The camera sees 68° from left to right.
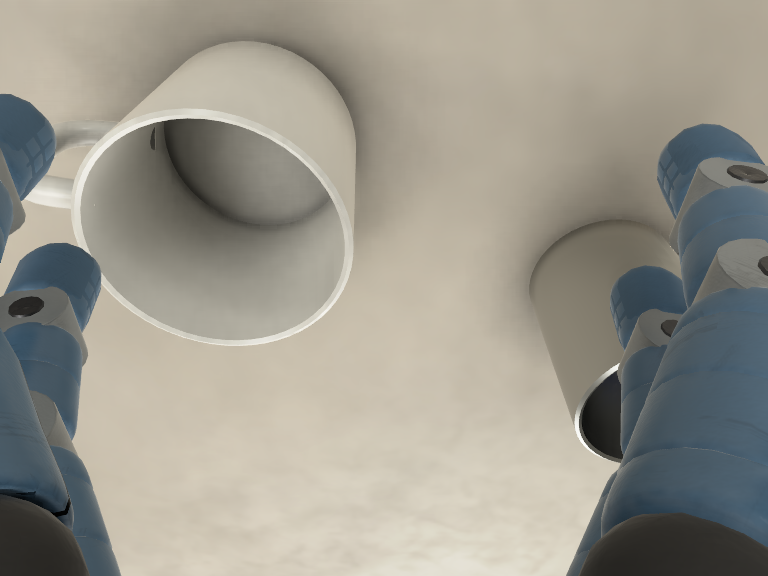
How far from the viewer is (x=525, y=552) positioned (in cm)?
50.3

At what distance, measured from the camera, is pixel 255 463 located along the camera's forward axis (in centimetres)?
42.3

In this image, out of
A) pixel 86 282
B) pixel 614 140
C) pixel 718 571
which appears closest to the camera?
pixel 718 571

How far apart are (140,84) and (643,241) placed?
0.25 m

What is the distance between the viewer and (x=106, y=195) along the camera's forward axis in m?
0.21

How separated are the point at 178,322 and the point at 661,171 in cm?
17.8

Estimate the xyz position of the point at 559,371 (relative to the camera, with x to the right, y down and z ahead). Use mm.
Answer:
(84, 40, 270)

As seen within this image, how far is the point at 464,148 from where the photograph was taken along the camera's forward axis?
275 millimetres

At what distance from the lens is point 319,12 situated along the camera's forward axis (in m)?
0.24

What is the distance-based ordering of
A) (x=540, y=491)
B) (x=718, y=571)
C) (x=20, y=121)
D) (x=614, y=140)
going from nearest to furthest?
(x=718, y=571) < (x=20, y=121) < (x=614, y=140) < (x=540, y=491)

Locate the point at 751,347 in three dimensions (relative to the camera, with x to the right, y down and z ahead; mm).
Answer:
(40, 7, 62)

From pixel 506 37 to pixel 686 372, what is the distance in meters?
0.22

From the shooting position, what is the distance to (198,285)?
0.800 ft

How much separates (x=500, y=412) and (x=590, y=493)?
12.8cm

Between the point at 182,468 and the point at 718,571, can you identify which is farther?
the point at 182,468

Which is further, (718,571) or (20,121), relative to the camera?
(20,121)

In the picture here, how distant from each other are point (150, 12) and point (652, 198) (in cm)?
25.2

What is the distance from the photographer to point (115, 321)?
339mm

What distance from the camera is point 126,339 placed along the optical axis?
1.140ft

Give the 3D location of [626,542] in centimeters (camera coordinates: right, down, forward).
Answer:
(2.0, 2.1, 4.7)

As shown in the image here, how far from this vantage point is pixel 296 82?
0.712ft

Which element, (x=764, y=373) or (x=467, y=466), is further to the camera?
(x=467, y=466)
